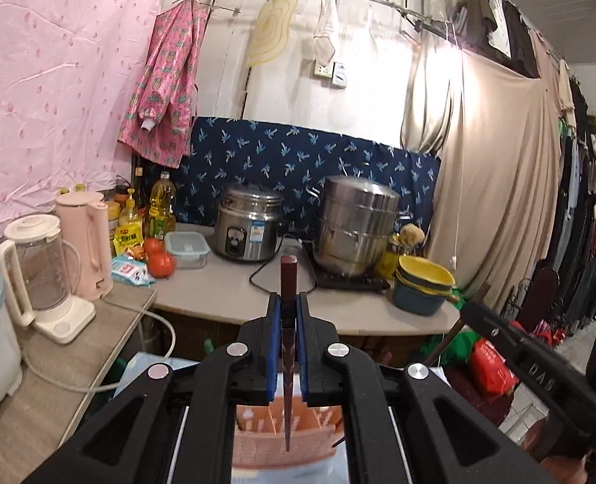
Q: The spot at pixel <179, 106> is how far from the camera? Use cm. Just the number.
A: 83.3
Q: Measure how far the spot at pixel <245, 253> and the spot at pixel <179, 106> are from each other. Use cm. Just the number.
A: 63.8
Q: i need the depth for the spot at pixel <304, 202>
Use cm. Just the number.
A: 117.1
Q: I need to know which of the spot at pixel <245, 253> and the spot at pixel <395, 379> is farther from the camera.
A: spot at pixel <245, 253>
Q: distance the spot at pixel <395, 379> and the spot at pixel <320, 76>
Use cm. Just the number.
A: 129.5
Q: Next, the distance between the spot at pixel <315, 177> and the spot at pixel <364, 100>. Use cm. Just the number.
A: 48.8
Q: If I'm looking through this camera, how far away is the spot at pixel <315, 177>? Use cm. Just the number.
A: 111.6
